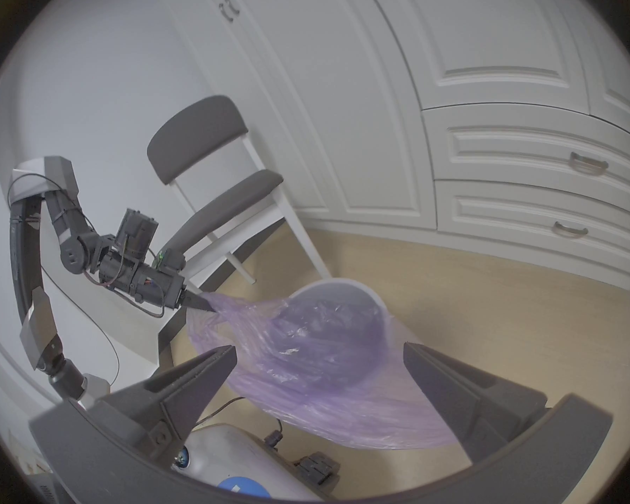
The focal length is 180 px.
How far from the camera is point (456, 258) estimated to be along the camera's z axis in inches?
19.86

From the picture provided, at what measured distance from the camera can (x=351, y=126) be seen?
1.511 feet

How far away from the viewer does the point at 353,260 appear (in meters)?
0.716

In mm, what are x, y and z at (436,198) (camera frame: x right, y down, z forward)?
(348, -155, 453)

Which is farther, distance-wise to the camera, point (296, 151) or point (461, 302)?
point (296, 151)

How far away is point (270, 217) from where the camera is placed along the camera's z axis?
40.6 cm

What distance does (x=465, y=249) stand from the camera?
499 millimetres

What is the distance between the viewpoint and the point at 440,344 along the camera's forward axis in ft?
1.188

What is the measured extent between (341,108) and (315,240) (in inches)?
24.41

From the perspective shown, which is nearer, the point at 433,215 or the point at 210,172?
the point at 433,215

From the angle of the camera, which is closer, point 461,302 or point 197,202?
point 461,302

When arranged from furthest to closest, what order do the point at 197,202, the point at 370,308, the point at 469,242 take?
the point at 197,202 > the point at 469,242 > the point at 370,308

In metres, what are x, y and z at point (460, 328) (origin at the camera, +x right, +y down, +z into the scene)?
(0.369, 0.191, 0.361)

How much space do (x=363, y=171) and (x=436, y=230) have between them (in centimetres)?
31.2

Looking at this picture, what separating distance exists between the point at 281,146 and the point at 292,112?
0.561 feet

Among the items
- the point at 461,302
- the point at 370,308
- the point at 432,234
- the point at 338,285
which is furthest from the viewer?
the point at 432,234

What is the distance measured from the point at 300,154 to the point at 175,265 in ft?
1.930

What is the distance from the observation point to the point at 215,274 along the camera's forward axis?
999mm

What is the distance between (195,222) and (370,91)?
54.0 centimetres

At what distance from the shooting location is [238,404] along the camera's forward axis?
17.57 inches

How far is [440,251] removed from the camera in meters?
0.556

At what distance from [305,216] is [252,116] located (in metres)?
0.546

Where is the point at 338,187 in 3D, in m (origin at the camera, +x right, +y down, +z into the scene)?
(0.089, -0.249, 0.679)
